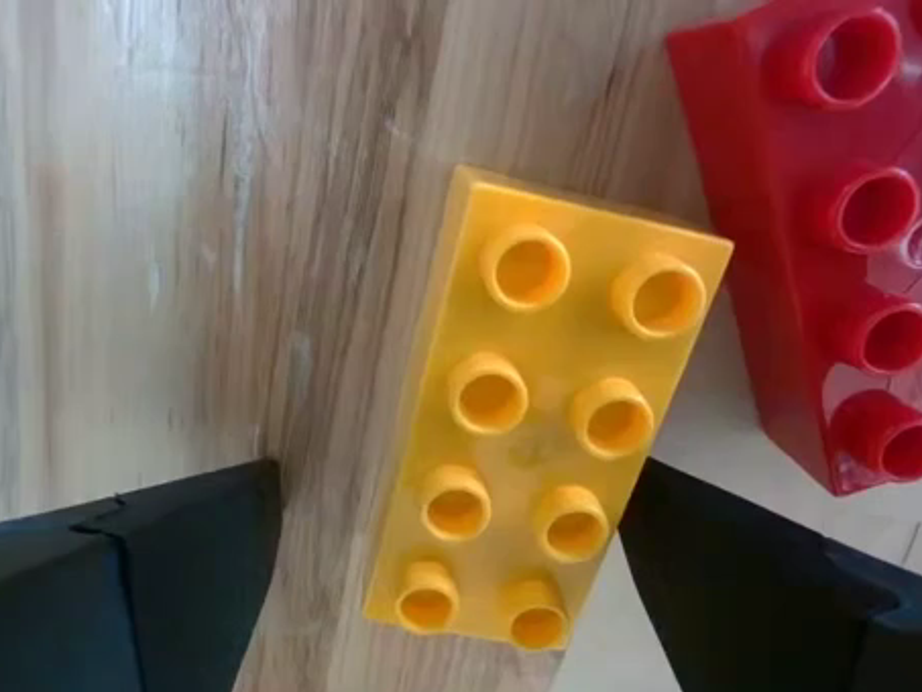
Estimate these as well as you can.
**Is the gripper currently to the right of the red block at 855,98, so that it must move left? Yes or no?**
No.

